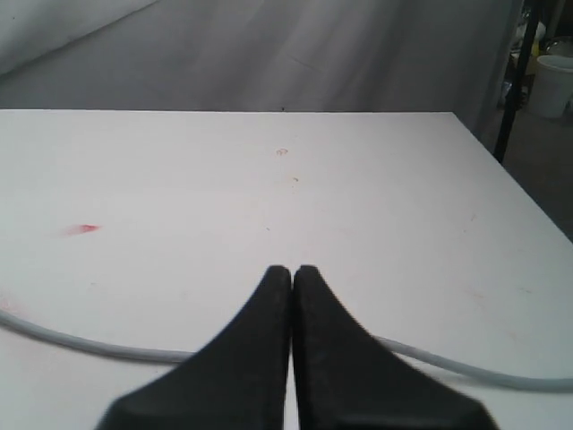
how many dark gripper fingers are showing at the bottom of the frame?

Two dark gripper fingers are showing, side by side.

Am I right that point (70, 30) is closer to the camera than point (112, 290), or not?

No.

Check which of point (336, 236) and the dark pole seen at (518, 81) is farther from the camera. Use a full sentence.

Of point (336, 236) and the dark pole seen at (518, 81), the more distant from the viewpoint is the dark pole seen at (518, 81).

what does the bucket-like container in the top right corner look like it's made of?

It looks like white plastic.

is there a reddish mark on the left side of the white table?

Yes, there's a small reddish smudge on the left side of the table.

